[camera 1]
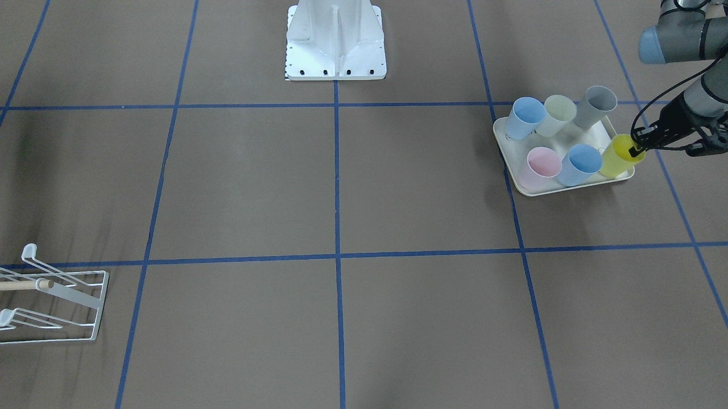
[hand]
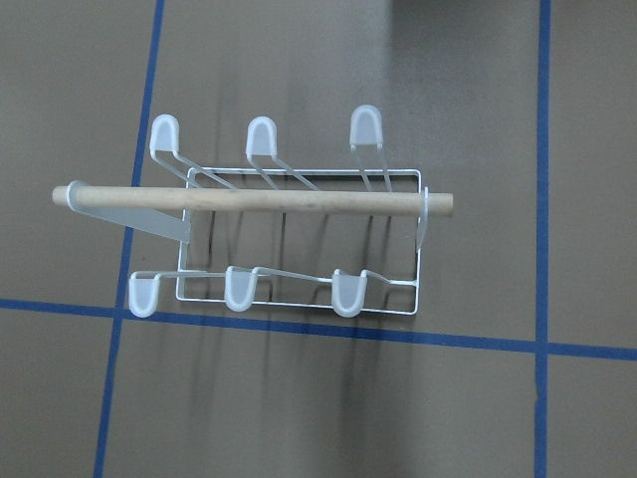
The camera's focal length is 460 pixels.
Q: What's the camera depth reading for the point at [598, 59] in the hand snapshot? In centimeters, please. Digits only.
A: 41.9
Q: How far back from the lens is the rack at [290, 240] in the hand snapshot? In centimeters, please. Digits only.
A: 44.3
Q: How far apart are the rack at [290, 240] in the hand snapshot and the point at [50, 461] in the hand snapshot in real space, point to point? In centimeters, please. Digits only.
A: 32.3
